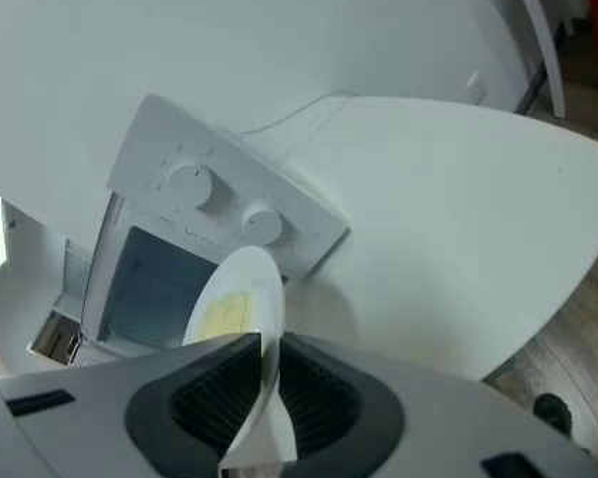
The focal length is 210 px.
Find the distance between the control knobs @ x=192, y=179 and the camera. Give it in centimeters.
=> 16.4 centimeters.
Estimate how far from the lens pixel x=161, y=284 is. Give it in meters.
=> 0.525 meters.
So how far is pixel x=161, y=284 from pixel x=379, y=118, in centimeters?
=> 65.2 centimeters.
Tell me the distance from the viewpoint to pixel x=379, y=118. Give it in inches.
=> 13.2 inches.
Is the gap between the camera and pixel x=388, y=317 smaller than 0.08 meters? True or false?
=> False.
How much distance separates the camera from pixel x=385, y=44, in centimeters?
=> 47.9 centimeters.
